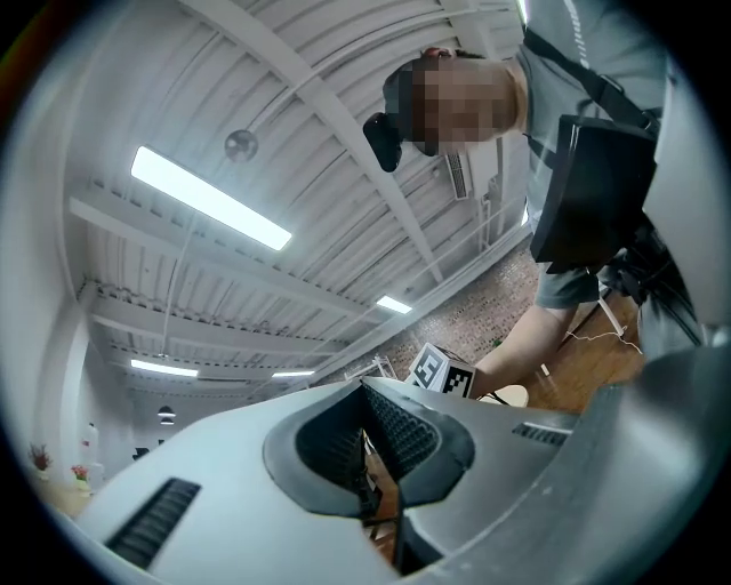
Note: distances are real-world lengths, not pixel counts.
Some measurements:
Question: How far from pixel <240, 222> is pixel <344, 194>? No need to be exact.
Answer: 1.1 m

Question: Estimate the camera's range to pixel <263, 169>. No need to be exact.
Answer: 1.2 m

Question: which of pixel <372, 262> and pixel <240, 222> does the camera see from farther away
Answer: pixel <372, 262>

